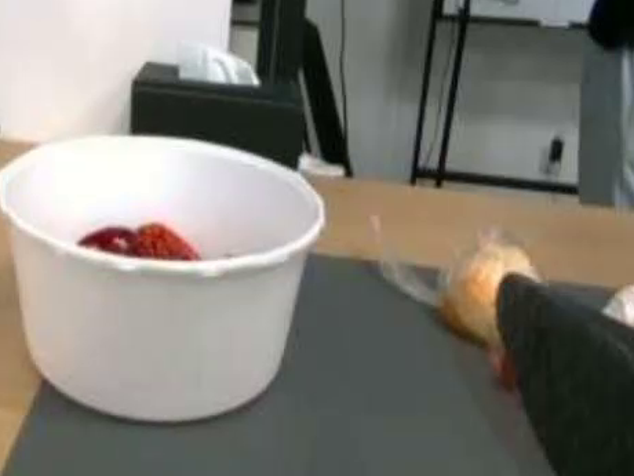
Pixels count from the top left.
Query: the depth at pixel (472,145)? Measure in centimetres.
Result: 310.1
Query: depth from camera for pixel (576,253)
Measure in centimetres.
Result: 79.6
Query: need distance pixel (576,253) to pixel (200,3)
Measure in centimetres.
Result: 49.4
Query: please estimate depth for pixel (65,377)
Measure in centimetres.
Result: 40.9
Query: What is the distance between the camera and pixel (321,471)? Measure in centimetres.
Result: 40.7
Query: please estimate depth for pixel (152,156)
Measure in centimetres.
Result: 56.4
